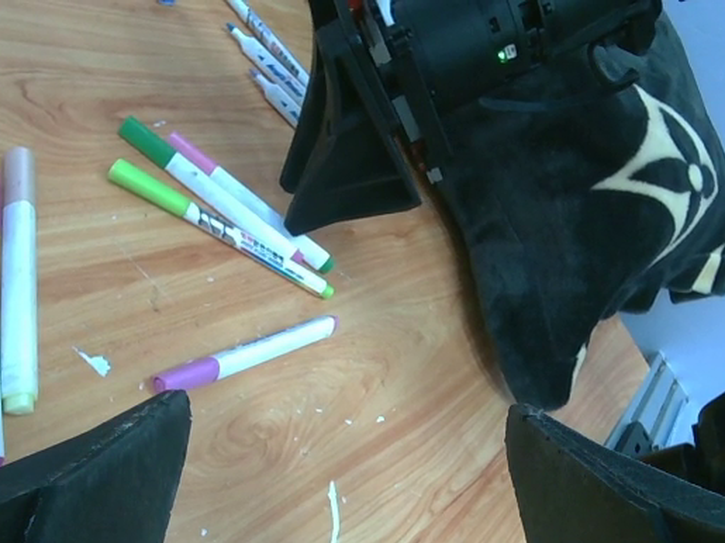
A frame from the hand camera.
Query: What's the z-distance of the green cap at 137,134 from the camera, in centimeters? A rough figure will do.
Result: 30
Query: If we only count the gripper's forward direction, how far is the lilac cap at 203,372 from the fingertips, in centimeters? A rough figure will do.
Result: 7
Query: Fingertips to the pink cap at 180,144: how far, in centimeters? A rough figure will do.
Result: 23
Query: Relative to the gripper, is the lilac cap at 203,372 on the left?
Result: yes
Query: How far laterally do the gripper fingers have to travel to be aligned with the green cap at 137,134, in centimeters? A rough figure will do.
Result: left 12
